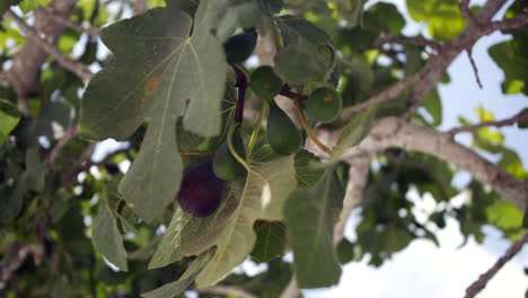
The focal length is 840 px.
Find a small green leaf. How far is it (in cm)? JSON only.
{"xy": [315, 231], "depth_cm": 60.1}
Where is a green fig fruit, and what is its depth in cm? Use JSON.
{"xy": [282, 132], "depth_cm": 68.5}
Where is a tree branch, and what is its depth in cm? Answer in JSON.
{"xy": [51, 49], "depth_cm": 124.7}
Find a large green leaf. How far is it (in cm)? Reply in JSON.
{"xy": [246, 213], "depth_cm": 66.9}
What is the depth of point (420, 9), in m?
1.458
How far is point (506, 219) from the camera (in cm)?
173.2
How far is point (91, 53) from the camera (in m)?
1.515
